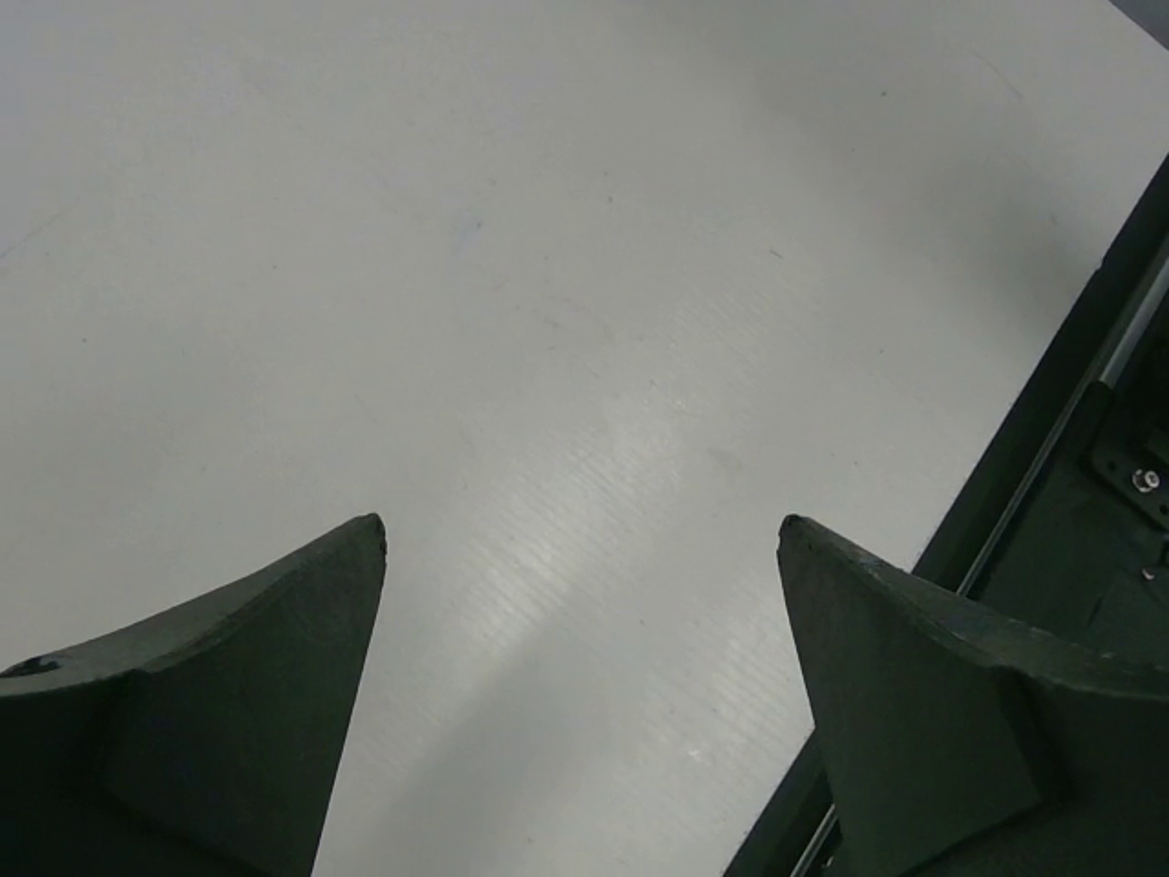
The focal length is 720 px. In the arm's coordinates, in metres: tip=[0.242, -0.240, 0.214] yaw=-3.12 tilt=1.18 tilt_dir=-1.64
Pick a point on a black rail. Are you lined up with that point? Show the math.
Black rail: pixel (1096, 421)
Where the gripper would land if it went straight down: (494, 602)
Error right in the image ≈ 0.360 m
Error up in the image ≈ 0.110 m
Image right, in the arm's axes = (cos(yaw), sin(yaw)) = (cos(-3.12), sin(-3.12)) = (-1.000, -0.022)
Image up, in the arm's axes = (-sin(yaw), cos(yaw)) = (0.022, -1.000)
Move = error right * image right + error up * image up = 0.360 * (-1.000, -0.022) + 0.110 * (0.022, -1.000) = (-0.358, -0.118) m
Goal = tip + move = (0.242, -0.240) + (-0.358, -0.118) = (-0.116, -0.358) m
Distance to move = sqrt((-0.358)^2 + (-0.118)^2) = 0.377 m
Lined up (within 0.02 m)? 0.377 >= 0.02, so no
